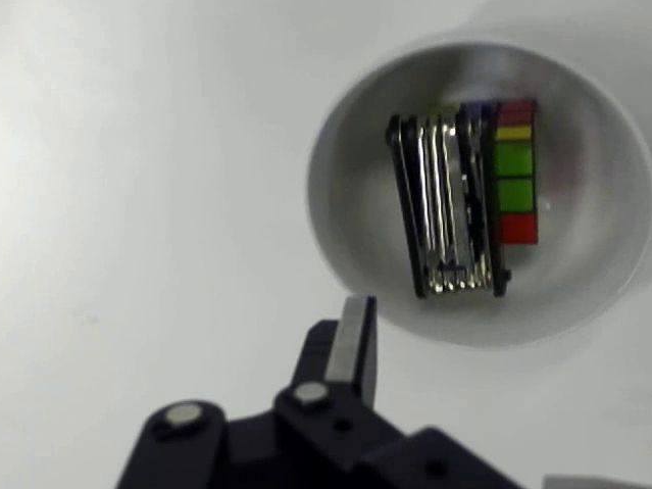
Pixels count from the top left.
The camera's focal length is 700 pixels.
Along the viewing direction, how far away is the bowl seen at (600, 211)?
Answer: 0.34m
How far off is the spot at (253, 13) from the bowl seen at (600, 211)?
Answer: 0.20m
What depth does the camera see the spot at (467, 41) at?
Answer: 0.30m
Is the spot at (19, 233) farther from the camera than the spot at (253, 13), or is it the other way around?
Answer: the spot at (19, 233)
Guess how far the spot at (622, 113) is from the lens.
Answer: 0.26m
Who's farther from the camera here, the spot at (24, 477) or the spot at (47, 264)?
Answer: the spot at (24, 477)
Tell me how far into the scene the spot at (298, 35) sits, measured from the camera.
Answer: 0.37m
